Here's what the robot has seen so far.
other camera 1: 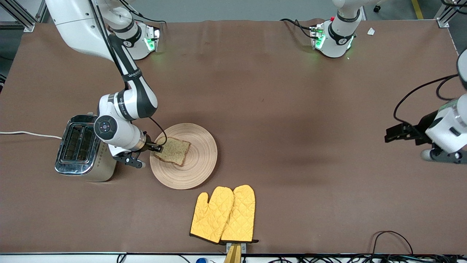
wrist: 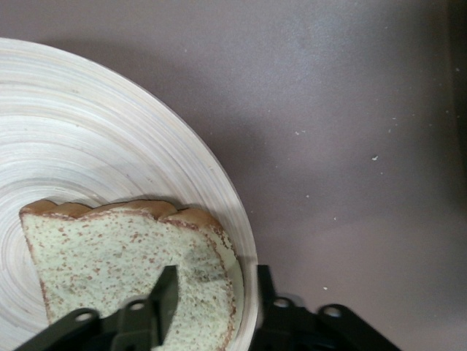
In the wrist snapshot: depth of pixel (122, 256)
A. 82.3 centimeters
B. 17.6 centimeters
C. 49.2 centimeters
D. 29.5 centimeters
B.

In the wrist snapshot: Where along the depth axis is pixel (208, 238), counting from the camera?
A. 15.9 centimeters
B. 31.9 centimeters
A.

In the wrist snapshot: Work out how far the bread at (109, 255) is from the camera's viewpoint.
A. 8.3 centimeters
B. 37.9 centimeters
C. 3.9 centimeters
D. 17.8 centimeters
D.

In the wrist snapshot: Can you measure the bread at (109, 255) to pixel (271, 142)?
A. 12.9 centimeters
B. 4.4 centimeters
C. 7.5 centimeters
A.

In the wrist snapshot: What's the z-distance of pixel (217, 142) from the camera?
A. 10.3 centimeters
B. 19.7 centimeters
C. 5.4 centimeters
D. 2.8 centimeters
B.

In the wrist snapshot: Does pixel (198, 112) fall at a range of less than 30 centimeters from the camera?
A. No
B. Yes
B.

